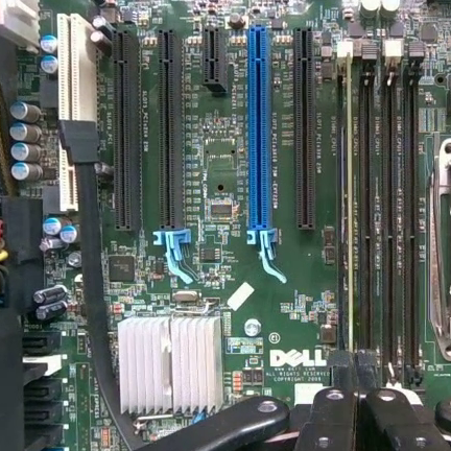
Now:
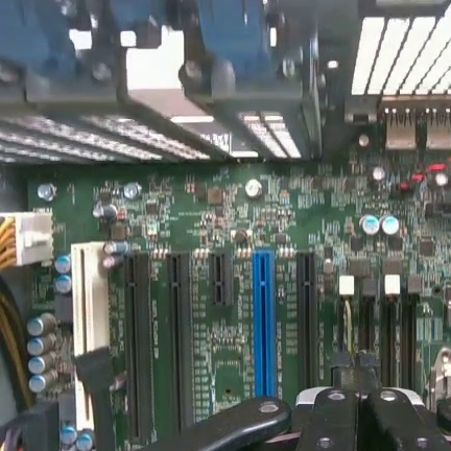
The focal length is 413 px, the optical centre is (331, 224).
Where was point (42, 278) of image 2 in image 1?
[27, 67]
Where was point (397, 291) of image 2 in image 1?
[398, 55]
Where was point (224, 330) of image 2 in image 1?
[218, 121]
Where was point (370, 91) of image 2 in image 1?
out of view
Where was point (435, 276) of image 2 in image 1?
[438, 64]
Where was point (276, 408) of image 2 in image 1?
on the gripper
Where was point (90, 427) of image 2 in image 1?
[74, 208]
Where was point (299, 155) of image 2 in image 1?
out of view
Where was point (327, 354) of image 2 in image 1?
[324, 147]
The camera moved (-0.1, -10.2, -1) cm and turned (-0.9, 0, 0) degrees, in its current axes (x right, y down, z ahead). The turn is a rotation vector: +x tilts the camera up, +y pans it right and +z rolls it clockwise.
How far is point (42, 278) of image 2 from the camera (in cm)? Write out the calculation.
Same point in image 1: (27, 67)
Lens distortion: too large to triangulate
Depth by eye: about 19.9 cm
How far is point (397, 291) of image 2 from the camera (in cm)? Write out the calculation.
Same point in image 1: (398, 55)
Lens distortion: small
With the camera's turn undone = (398, 55) rotated by (0.9, 0, 0) degrees = (398, 47)
Parallax in y = 47 - 291 = -244 px
Pixels from centre = 47 - 224 = -177 px
Depth = (focal length * move down - pixels from centre * move ahead) / parallax = (413 * (-10.2) - (-177) * (-1)) / (-244) = (-4212.6 - 177) / (-244) = -4389.6 / (-244) = 18.0 cm
